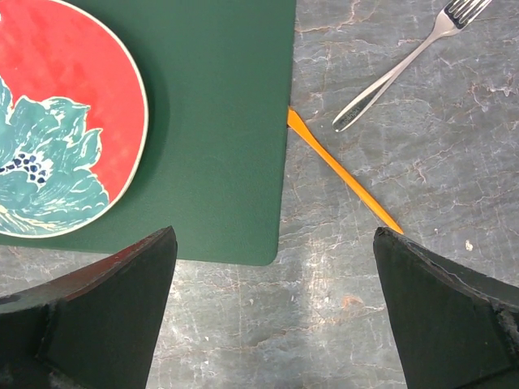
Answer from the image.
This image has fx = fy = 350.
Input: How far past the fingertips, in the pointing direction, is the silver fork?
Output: 24.5 cm.
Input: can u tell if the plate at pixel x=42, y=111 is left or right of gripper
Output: Left.
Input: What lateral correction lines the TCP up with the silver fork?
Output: Right: 15.8 cm.
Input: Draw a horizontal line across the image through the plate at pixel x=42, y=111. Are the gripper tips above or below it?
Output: Below.
